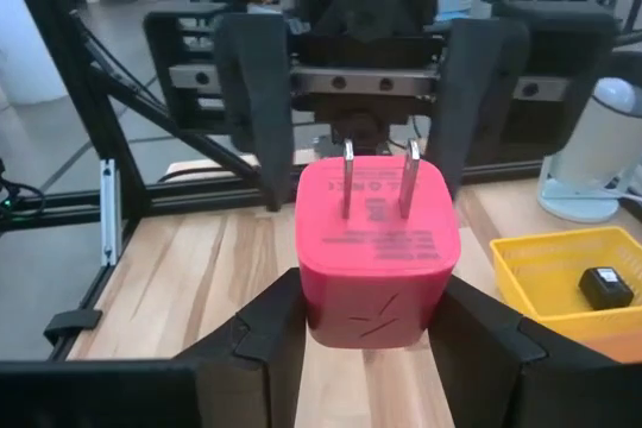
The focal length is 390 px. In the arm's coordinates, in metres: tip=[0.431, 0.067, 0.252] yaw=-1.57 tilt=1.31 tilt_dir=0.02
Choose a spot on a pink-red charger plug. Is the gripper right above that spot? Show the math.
Pink-red charger plug: pixel (377, 257)
Going straight down, the gripper lands at: (368, 283)
Gap right in the picture: about 0.001 m
Gap up in the picture: about -0.021 m (as if seen from straight overhead; perspective puts the point's pixel above the landing spot)
Picture right, in the arm's axes = (cos(yaw), sin(yaw)) = (cos(-1.57), sin(-1.57)) = (0.001, -1.000)
Picture up, in the arm's axes = (-sin(yaw), cos(yaw)) = (1.000, 0.001)
Move = gap right * picture right + gap up * picture up = 0.001 * (0.001, -1.000) + (-0.021) * (1.000, 0.001) = (-0.021, -0.001) m
Target = tip + move = (0.431, 0.067) + (-0.021, -0.001) = (0.410, 0.066) m
Distance to move = sqrt((-0.021)^2 + (-0.001)^2) = 0.021 m
Lined up (within 0.02 m)? 0.021 >= 0.02, so no
